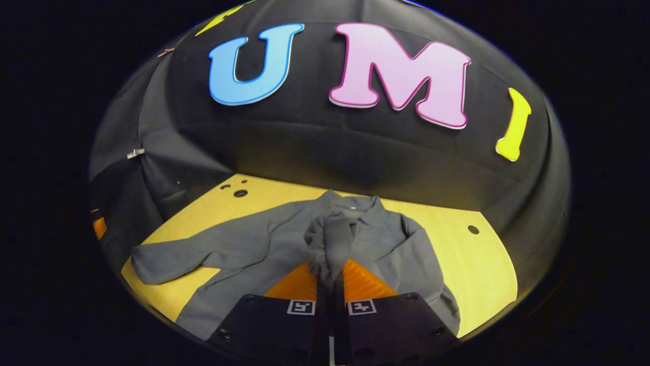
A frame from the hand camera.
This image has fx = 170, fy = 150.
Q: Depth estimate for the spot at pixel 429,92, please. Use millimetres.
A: Approx. 269 millimeters
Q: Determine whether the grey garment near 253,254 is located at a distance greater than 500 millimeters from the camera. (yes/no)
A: No
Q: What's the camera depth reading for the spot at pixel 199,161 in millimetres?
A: Approx. 541 millimeters
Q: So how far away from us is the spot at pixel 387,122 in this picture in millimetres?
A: Approx. 357 millimeters
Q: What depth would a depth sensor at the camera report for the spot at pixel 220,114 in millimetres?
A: Approx. 402 millimeters
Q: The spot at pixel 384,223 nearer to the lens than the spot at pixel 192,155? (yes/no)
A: Yes
